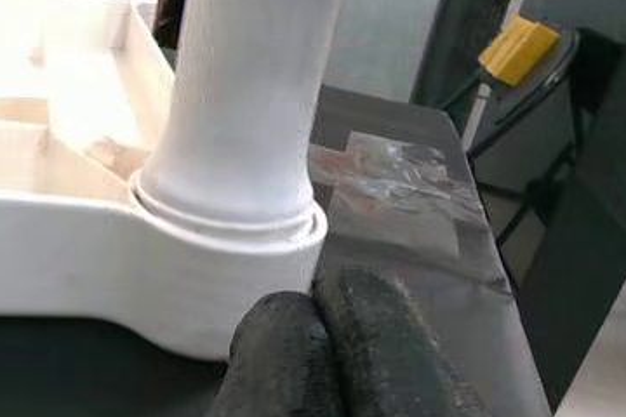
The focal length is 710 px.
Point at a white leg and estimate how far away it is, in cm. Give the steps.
Pixel: (225, 176)
Endpoints: (183, 27), (326, 57)
Apparent size = sqrt((326 - 183)**2 + (57 - 27)**2) = 146 px
Real size ~ 4.0 cm
Depth = focal length * real size / apparent size = 710 * 4.0 / 146 = 19.5 cm
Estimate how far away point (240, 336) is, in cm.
8.5
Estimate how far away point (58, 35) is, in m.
0.437
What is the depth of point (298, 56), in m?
0.189
